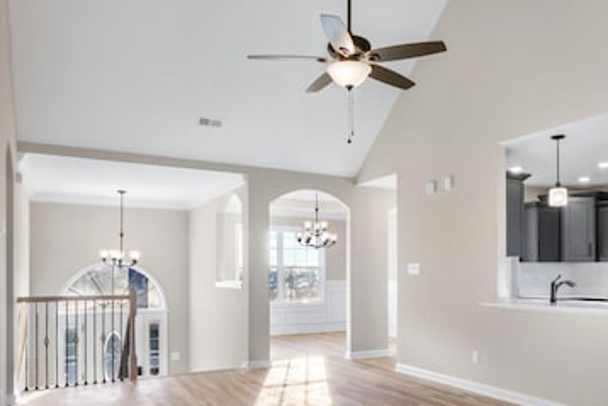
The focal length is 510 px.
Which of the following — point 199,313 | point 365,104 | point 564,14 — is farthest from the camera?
point 199,313

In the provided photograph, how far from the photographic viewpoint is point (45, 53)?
5.26 meters

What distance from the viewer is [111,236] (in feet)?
35.4

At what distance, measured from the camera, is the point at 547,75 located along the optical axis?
4.63 metres

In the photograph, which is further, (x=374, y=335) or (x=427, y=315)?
(x=374, y=335)

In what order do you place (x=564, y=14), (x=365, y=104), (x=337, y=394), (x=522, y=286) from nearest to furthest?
(x=564, y=14)
(x=337, y=394)
(x=365, y=104)
(x=522, y=286)

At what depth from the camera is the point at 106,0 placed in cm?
489

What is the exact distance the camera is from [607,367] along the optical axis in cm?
394

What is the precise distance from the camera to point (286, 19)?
213 inches

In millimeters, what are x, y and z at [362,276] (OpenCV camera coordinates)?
(923, 1140, 7808)

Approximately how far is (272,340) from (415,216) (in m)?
4.83

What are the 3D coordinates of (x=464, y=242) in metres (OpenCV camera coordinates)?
(1.79, 0.44, 5.53)

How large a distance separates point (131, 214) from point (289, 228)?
3.26 metres

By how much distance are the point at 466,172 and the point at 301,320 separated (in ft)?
22.0

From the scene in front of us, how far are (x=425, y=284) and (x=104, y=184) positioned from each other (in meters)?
5.65

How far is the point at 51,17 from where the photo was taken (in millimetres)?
4949

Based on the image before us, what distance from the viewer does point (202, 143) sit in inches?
268

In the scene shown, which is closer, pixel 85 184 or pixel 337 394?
pixel 337 394

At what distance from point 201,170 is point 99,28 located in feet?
8.09

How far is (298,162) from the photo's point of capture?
24.2ft

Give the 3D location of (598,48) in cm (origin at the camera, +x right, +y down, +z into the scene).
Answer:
(244, -127, 415)

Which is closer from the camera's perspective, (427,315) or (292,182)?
(427,315)

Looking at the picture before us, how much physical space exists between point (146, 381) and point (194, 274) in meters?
4.73
